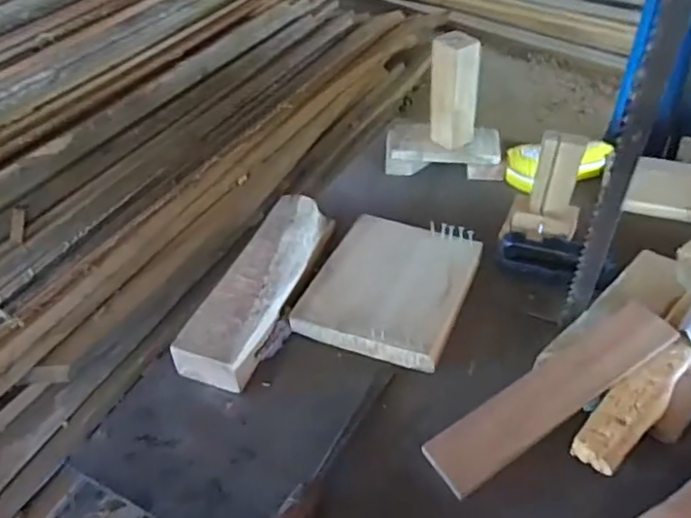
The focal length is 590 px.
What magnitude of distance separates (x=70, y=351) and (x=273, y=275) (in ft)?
2.660

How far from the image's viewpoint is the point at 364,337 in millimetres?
537

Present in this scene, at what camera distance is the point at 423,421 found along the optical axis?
49.1cm

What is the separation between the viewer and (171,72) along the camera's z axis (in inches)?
56.63

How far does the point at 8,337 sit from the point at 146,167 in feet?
1.570

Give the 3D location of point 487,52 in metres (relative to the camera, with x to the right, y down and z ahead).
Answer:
(0.534, -0.775, 2.226)

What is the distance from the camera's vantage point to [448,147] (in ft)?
2.399

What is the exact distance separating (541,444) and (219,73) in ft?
4.464

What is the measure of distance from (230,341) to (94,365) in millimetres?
826

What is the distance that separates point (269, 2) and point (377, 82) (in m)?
0.495

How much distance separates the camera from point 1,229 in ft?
3.885

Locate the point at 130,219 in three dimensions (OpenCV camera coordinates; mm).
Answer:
(-489, -89, 1347)

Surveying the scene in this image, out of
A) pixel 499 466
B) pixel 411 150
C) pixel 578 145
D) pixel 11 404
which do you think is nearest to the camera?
pixel 499 466

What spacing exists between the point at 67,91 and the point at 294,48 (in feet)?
2.289

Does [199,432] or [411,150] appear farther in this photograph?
[411,150]

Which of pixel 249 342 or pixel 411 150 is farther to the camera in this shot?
pixel 411 150

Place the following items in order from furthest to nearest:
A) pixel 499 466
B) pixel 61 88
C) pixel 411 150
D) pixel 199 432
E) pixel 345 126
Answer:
pixel 345 126 → pixel 61 88 → pixel 411 150 → pixel 199 432 → pixel 499 466

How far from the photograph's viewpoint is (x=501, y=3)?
2444mm

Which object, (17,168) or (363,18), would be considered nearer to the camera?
(17,168)

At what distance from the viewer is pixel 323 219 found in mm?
676

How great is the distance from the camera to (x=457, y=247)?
2.012 feet

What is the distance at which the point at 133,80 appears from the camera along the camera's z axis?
1.363 metres

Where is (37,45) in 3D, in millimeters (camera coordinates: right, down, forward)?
(-666, -462, 1280)
